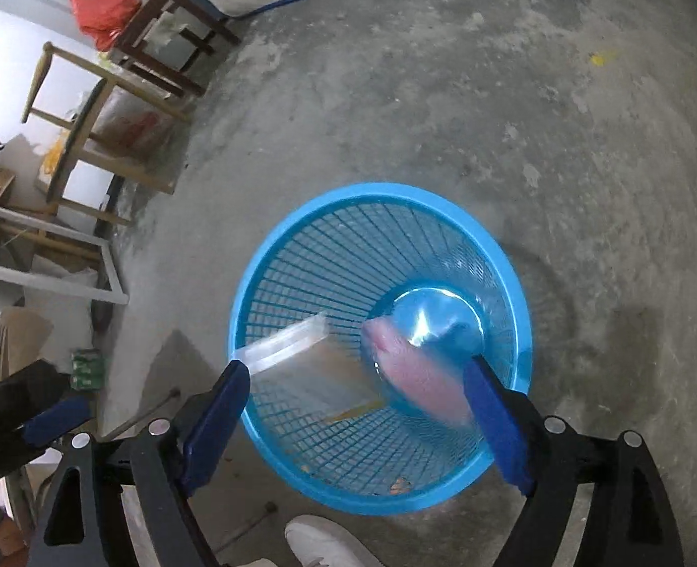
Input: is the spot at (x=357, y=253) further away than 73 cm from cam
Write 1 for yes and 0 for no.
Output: 0
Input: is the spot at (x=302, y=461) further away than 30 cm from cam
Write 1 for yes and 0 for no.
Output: 0
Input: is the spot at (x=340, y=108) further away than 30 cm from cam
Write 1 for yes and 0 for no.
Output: 1
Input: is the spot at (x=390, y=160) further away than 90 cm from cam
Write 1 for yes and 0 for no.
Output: 0
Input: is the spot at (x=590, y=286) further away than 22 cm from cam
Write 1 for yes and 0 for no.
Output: 1
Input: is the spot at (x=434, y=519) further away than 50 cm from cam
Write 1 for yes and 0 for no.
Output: 0
